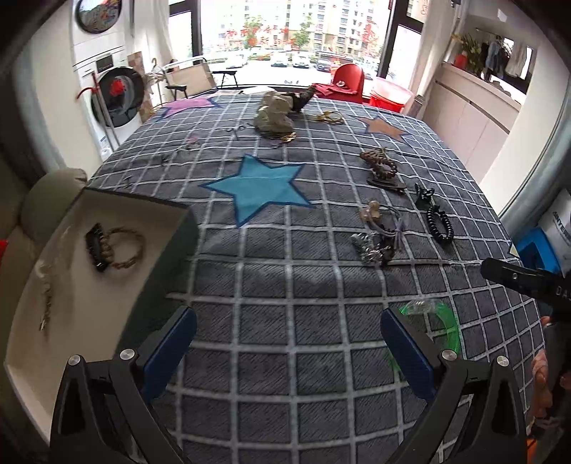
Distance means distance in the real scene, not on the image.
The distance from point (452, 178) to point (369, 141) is 18.1 centimetres.
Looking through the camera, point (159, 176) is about 26.3 centimetres away.
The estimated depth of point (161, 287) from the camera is 15.7 centimetres.
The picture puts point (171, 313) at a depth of 16.1 centimetres.
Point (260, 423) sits 11.8 centimetres from the camera.
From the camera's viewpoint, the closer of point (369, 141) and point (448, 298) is point (448, 298).
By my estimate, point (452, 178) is 32.4 centimetres from the camera.
